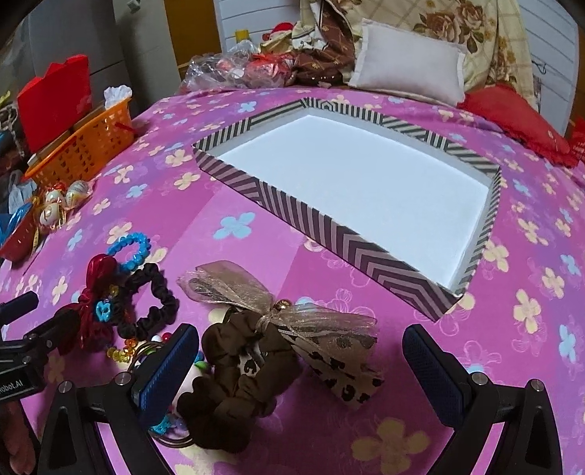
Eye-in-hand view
> The point at (157, 421) vs the point at (308, 355), which is nearer the lens?
The point at (157, 421)
> The sheer leopard-print ribbon @ (247, 367) vs the striped shallow box @ (306, 222), which is nearer the lens?
The sheer leopard-print ribbon
> The point at (322, 240) vs the point at (227, 315), which is nearer the lens?
The point at (227, 315)
> The point at (442, 323) vs the point at (455, 158), which is nearer the lens?
The point at (442, 323)
> Would the point at (279, 110) be more than 60 cm from the camera in this shot?
No
> How far is the point at (455, 158) located from the striped shallow box @ (306, 222)? Measure in centimetres.
23.1 cm
